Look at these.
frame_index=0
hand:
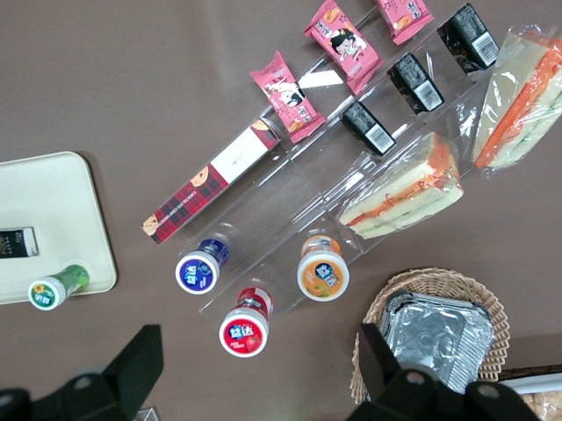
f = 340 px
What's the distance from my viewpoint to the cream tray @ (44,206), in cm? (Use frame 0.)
62.1 centimetres

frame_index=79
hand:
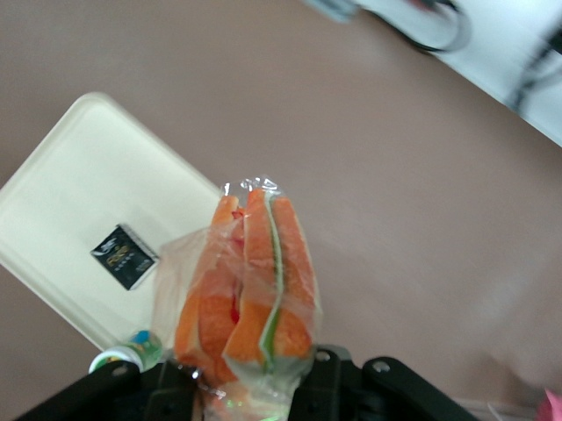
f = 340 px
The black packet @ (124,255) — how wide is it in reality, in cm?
7.3 centimetres

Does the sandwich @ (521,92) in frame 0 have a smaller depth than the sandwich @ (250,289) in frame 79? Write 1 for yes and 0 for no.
0

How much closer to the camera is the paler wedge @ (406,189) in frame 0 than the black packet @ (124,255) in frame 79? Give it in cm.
9.8 centimetres

